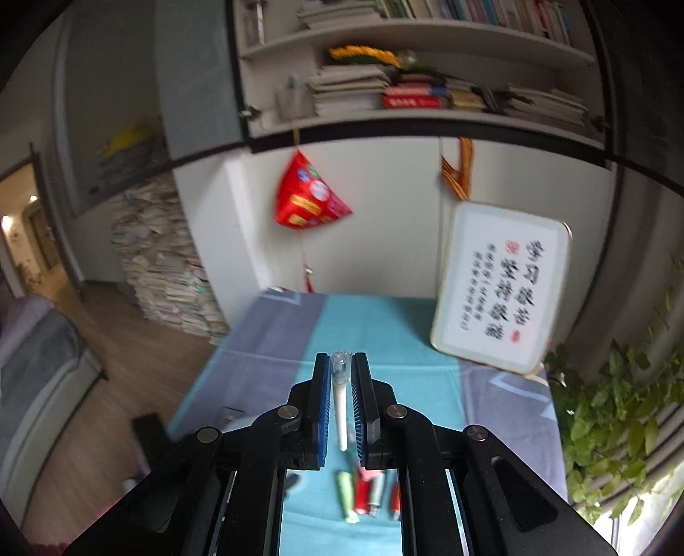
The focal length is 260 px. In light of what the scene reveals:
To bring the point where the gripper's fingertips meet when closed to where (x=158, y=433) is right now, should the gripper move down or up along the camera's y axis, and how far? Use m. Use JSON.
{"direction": "down", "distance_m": 0.070}

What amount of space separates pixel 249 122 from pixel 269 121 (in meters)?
0.061

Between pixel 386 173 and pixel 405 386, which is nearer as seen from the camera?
pixel 405 386

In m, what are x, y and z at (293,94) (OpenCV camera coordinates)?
(-0.124, -0.525, 0.550)

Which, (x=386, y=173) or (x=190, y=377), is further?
(x=190, y=377)

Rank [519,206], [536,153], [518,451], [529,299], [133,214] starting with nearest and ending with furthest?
[518,451], [529,299], [536,153], [519,206], [133,214]

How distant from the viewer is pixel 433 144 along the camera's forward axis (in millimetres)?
513

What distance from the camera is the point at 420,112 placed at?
48.9cm

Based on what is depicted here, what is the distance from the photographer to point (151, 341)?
1276 millimetres

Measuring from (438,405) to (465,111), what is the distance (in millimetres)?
621

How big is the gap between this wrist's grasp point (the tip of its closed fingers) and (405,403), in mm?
259

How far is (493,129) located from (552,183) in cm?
20.3

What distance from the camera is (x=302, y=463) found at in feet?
0.217

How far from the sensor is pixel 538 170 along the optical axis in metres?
0.456

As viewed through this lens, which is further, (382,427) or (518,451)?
(518,451)

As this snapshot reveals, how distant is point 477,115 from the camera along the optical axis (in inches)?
17.77

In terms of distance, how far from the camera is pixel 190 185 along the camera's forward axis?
2.194 ft

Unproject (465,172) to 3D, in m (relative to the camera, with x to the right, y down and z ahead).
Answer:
(0.293, -0.278, 0.519)

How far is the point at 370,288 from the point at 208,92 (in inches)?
30.44

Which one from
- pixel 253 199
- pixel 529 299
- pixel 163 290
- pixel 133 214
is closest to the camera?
pixel 529 299

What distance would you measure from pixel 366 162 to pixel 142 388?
137.9 cm

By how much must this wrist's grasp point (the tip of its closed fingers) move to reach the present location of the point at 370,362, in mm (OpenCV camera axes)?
(48, 77, 281)

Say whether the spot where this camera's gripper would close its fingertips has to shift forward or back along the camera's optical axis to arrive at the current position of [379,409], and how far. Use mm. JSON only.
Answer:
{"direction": "back", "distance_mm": 50}

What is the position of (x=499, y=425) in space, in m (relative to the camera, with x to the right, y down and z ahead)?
(0.219, 0.182, 0.278)

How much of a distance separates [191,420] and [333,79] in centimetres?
80.1

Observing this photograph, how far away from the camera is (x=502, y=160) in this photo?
48.0cm

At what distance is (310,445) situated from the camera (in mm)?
68
